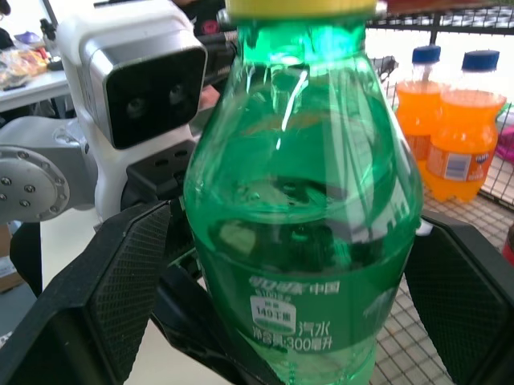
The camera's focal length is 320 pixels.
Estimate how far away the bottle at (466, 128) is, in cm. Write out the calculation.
Real span: about 15.3 cm
Edge pixels: (450, 197), (485, 50)
Apparent span = sqrt((485 - 450)^2 + (197 - 50)^2) = 151 px
Depth = focal length * real span / apparent span = 320 * 15.3 / 151 = 32.4 cm
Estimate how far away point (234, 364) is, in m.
0.09
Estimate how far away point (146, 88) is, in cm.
11.1
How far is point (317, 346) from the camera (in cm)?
8.0
